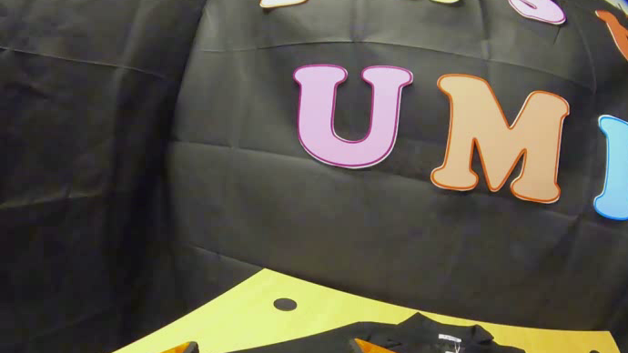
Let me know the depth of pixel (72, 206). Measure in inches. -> 20.1 inches.
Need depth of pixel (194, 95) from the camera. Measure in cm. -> 85.4 centimeters.
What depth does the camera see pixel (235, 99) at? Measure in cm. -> 82.4 centimeters.
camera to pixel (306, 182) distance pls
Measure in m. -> 0.736 meters.
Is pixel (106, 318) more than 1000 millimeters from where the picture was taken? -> No.
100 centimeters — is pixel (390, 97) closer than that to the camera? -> Yes.
